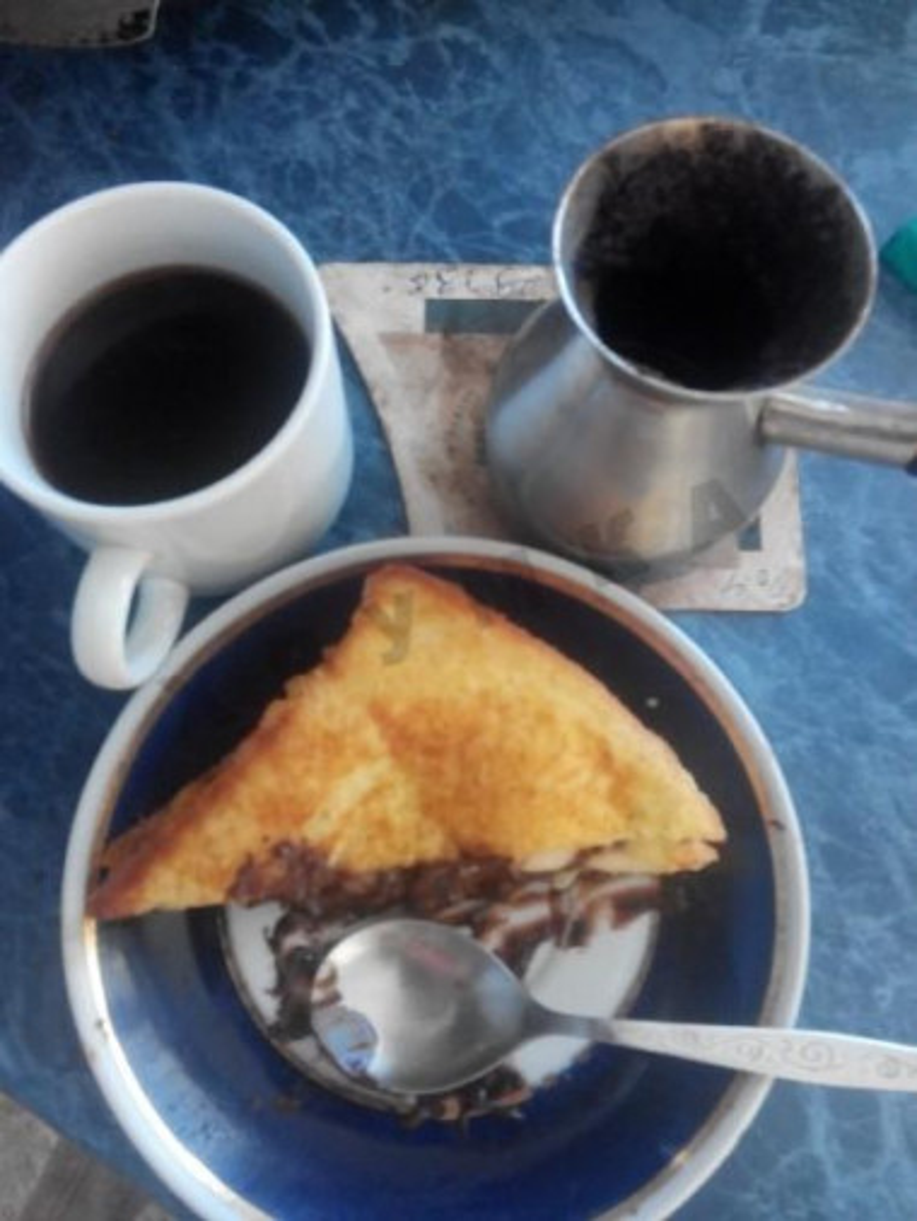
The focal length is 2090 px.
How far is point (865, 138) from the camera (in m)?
0.572
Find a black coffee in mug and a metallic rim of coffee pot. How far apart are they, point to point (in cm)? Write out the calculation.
Black coffee in mug: pixel (162, 384), depth: about 49.3 cm
Metallic rim of coffee pot: pixel (684, 131), depth: about 45.0 cm
Difference across the image: about 12.8 cm
Depth difference = 49.3 - 45.0 = 4.3 cm
Total distance = sqrt(difference across the image^2 + depth difference^2) = sqrt(12.8^2 + 4.3^2) = 13.5 cm
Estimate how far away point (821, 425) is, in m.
0.465
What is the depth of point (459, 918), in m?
0.509
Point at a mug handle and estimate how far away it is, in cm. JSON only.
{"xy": [124, 618], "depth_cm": 46.6}
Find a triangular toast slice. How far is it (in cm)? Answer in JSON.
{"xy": [418, 768], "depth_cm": 49.3}
